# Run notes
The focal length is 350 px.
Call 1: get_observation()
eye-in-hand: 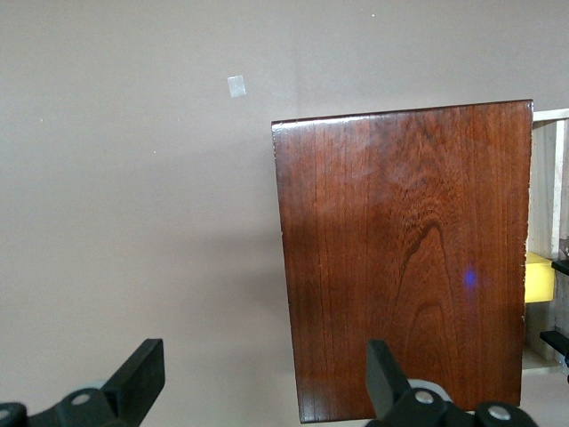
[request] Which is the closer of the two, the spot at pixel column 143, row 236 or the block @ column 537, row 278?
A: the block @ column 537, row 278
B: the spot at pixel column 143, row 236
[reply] A
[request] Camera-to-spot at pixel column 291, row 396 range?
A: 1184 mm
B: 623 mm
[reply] B
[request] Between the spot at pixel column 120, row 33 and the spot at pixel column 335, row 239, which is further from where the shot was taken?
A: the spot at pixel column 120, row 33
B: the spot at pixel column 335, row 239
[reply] A
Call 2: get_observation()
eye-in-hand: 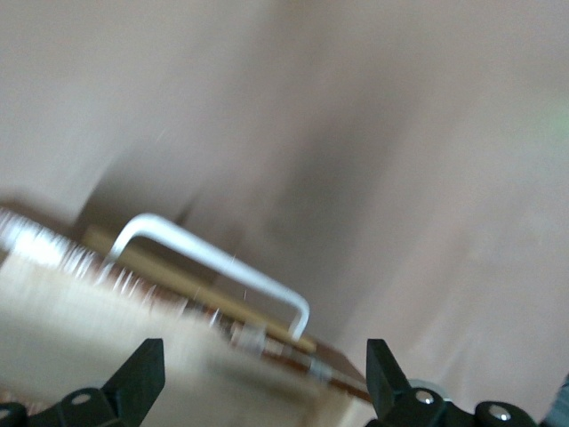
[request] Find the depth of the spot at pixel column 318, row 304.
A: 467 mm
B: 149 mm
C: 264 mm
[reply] A
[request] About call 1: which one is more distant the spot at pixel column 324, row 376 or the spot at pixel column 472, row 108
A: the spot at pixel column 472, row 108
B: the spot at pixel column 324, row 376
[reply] B
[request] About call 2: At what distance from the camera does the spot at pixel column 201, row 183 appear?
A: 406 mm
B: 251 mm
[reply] A
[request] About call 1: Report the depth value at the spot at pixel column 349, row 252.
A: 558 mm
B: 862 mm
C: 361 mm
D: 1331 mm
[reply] C
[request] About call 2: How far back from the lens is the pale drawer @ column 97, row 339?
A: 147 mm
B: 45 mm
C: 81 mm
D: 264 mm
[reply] D
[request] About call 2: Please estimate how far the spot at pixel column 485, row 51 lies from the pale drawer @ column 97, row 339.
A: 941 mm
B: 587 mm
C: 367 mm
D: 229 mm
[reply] B
